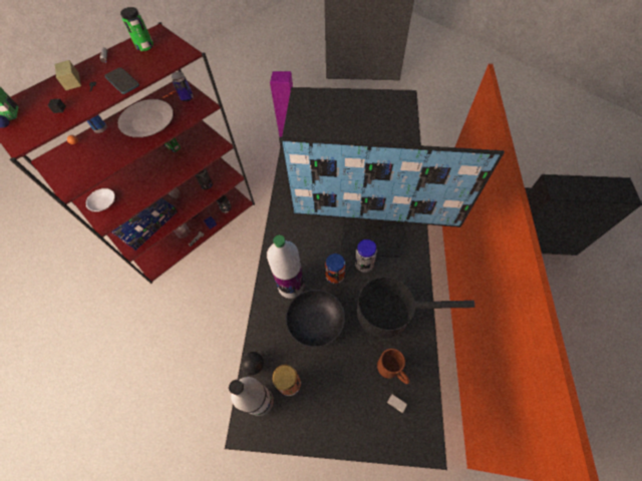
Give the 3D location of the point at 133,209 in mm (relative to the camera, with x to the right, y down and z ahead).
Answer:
(-869, -142, 1658)

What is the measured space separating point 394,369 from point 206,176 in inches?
55.99

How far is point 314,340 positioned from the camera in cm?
110.2

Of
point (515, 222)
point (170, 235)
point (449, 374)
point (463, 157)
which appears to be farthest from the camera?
point (170, 235)

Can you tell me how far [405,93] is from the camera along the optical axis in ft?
5.478

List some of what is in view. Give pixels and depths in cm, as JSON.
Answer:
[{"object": "jar", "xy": [335, 269], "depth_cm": 111.6}, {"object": "bottle", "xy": [286, 267], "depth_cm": 98.3}, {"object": "bowl", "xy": [315, 318], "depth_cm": 114.4}, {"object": "ball", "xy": [252, 363], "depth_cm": 102.1}]

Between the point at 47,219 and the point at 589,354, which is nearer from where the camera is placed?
the point at 589,354

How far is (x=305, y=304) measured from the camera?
1.156 meters

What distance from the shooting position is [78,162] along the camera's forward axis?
4.842 feet

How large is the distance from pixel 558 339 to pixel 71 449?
6.632ft

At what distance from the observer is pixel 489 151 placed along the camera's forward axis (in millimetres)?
882

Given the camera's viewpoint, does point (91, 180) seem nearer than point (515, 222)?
No

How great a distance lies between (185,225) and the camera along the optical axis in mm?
2113

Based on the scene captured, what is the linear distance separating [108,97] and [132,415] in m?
1.412

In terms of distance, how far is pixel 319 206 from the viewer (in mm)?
1171

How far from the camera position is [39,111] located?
1263 mm

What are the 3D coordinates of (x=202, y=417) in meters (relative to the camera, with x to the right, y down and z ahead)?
(-0.559, 0.833, 1.680)

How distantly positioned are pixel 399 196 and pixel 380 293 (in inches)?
12.79
